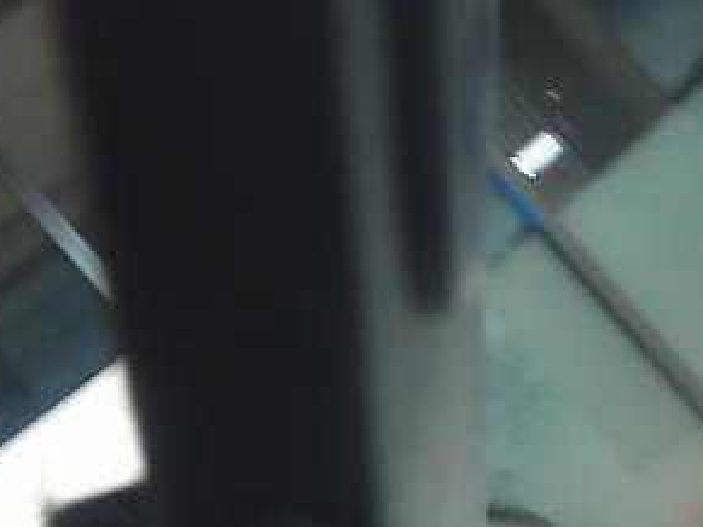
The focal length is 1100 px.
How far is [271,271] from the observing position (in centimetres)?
6.3

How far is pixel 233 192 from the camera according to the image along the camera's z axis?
0.062 meters

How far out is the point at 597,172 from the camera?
11.043 ft

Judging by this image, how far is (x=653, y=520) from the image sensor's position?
3.114m

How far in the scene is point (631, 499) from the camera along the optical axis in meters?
3.128

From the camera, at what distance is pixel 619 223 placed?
3328mm

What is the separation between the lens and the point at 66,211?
10.163 feet

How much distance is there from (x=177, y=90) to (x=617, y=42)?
3582mm

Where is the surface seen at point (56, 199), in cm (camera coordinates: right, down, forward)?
(-77.3, -16.8, 310.2)

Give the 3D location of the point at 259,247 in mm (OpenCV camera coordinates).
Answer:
(-5, -1, 63)

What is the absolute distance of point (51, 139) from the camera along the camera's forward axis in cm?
313.1

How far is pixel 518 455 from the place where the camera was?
10.347 ft

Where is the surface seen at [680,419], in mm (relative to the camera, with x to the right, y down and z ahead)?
(979, 467, 3180)
